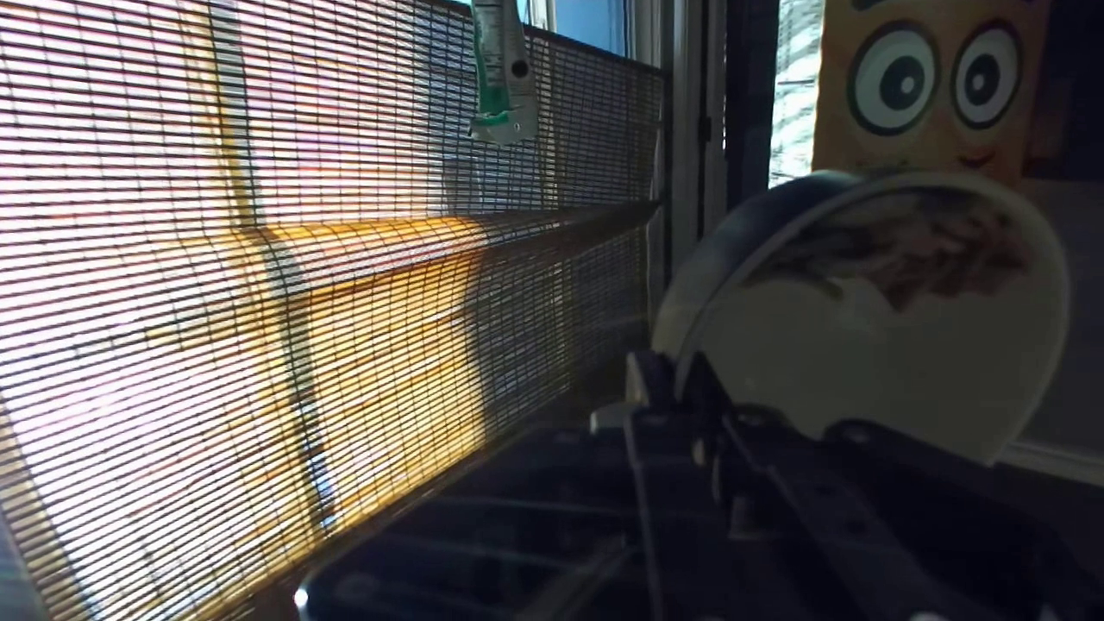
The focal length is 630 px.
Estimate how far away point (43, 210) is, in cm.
100.1
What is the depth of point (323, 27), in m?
1.27
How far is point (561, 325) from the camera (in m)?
1.91
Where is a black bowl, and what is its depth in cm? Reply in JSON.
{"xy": [862, 361], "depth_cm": 20.9}
